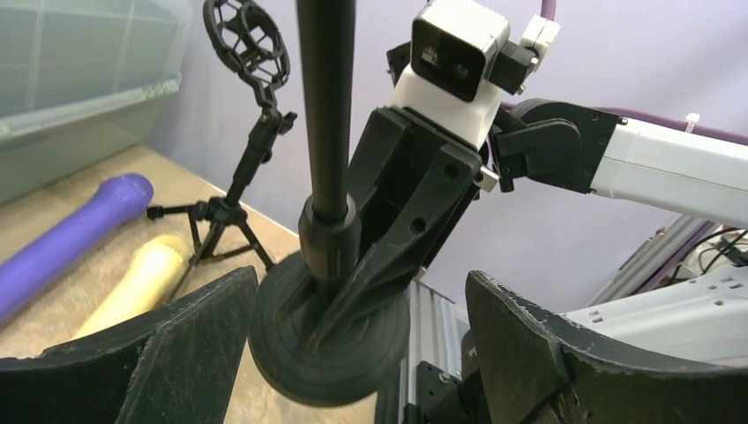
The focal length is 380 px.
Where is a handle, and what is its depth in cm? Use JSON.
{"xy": [117, 203], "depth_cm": 38.1}
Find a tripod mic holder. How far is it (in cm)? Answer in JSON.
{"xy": [240, 26], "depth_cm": 33.5}
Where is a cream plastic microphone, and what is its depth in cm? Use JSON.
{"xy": [149, 280], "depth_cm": 33.0}
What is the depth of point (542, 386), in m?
0.079
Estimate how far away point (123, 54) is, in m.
0.391
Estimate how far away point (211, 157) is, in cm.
62.4
